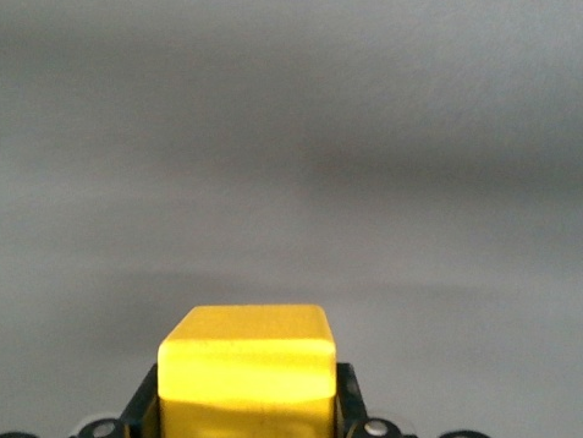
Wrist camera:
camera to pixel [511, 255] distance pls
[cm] 32.2 cm
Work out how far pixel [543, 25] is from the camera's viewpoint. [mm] 307 mm
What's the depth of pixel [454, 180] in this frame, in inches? 12.4 in
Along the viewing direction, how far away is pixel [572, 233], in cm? 32.1 cm
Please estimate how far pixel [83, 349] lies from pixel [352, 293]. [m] 0.191 m
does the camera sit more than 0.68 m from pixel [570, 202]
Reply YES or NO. NO
